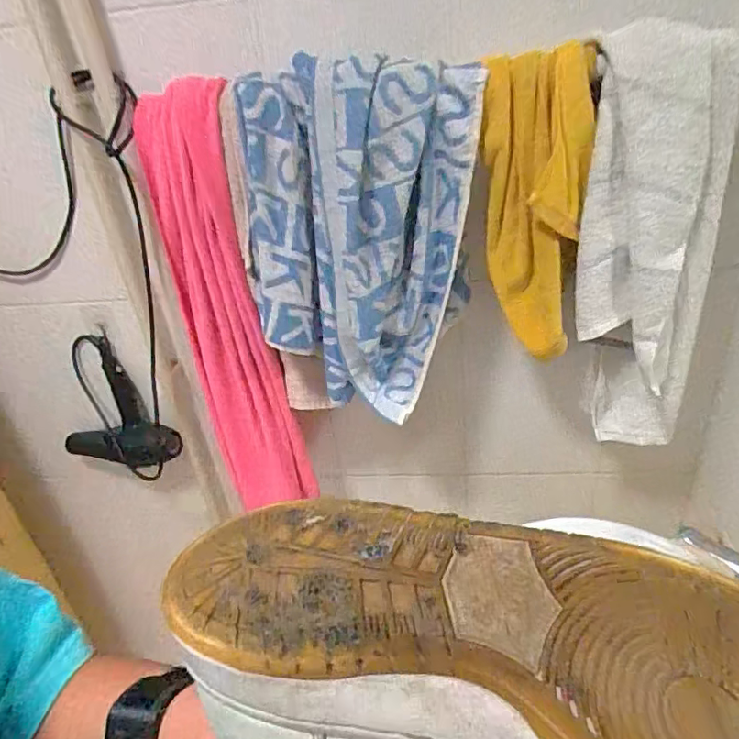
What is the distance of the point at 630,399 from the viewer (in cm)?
72.7

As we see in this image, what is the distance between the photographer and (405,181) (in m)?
0.628

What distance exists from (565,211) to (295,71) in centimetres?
33.2

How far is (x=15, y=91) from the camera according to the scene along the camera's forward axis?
0.744 meters

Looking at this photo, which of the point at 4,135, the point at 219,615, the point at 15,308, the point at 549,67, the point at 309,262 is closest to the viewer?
the point at 219,615

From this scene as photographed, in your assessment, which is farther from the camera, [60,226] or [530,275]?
[60,226]

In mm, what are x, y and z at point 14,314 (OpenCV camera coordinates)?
(-611, -94, 957)

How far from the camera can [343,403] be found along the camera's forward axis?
2.586 feet

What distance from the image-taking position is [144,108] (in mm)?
686

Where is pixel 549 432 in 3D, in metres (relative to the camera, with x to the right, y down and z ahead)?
(0.267, 0.093, 0.783)

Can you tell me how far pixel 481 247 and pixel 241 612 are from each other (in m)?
0.597

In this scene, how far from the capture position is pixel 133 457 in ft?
3.394

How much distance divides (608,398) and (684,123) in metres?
0.348

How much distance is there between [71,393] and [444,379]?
0.704 metres

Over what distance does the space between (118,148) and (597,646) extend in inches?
30.85

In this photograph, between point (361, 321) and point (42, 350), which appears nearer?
point (361, 321)

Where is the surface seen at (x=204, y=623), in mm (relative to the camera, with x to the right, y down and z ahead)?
(-57, 88, 187)

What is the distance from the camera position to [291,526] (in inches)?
8.80

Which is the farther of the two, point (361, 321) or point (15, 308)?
point (15, 308)

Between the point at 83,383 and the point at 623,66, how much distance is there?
97.0 centimetres

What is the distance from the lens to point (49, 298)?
934 mm

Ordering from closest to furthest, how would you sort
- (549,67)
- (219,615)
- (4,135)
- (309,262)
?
1. (219,615)
2. (549,67)
3. (309,262)
4. (4,135)

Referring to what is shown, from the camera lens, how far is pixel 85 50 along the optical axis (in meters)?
0.707
